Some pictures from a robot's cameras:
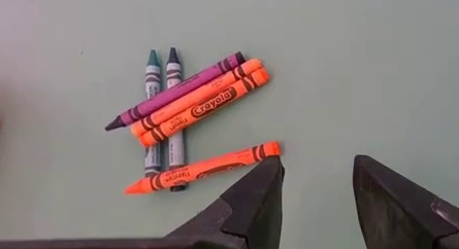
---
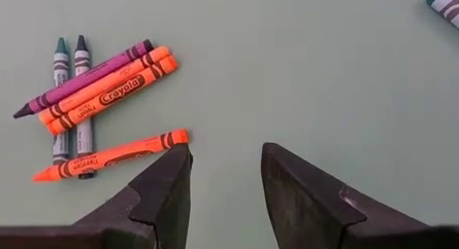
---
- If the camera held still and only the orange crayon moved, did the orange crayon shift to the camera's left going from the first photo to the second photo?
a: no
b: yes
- b: yes
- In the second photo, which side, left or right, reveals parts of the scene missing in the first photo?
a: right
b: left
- a: right
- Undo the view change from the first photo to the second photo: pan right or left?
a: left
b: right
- a: left
